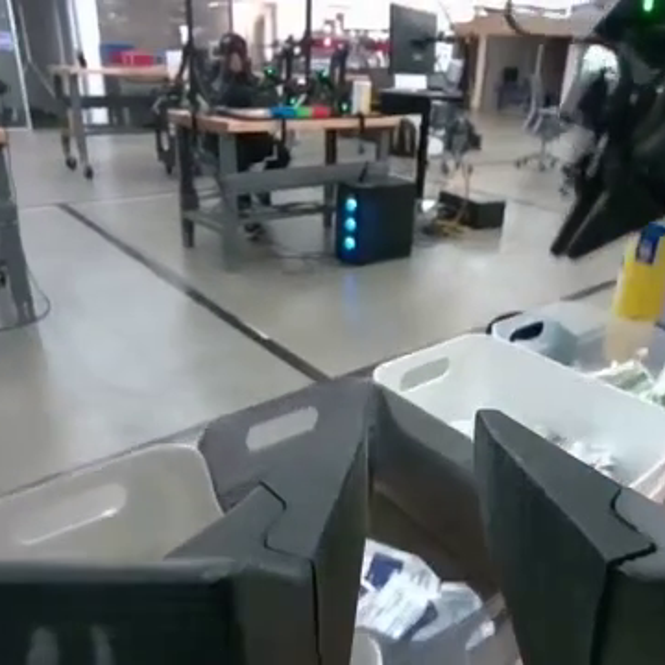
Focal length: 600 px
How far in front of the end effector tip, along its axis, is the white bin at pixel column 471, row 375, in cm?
Around 38.4 cm.
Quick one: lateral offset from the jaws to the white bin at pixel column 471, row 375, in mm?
Right by 76 mm.
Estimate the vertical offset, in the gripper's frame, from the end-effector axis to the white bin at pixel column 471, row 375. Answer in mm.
Down by 154 mm.
